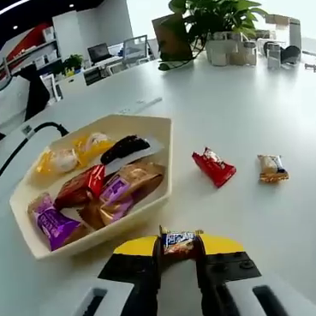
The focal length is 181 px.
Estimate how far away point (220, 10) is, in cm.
47.7
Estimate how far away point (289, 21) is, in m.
0.565
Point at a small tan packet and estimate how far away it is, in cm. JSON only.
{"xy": [271, 168], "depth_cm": 15.0}
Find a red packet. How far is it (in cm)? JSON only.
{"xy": [213, 166], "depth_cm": 16.5}
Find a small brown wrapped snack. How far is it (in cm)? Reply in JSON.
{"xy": [180, 241], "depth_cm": 11.0}
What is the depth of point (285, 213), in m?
0.124
